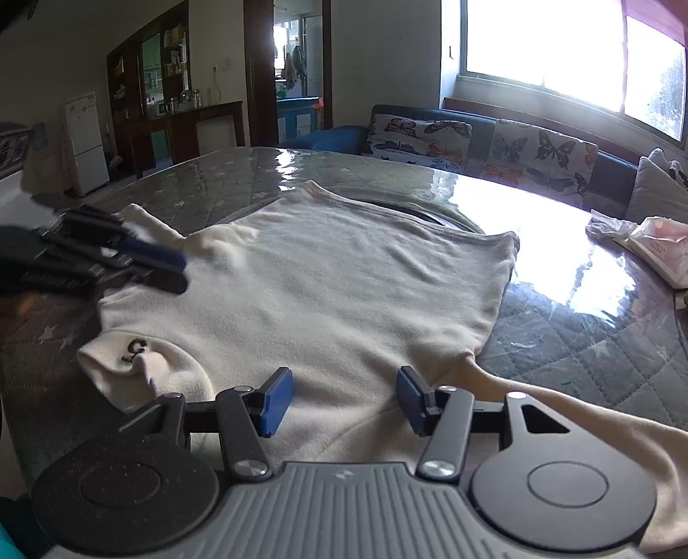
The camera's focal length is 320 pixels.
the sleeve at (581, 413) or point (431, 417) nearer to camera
point (431, 417)
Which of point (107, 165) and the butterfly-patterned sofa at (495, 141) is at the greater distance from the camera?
point (107, 165)
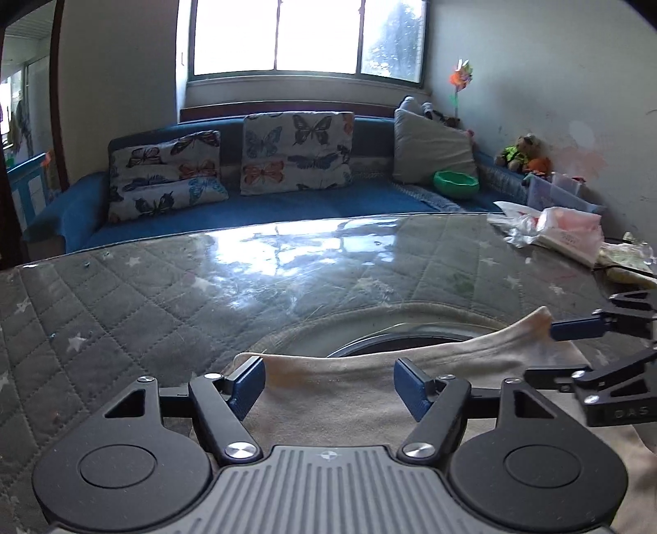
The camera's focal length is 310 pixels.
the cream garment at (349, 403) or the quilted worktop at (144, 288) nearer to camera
cream garment
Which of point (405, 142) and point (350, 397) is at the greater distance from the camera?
point (405, 142)
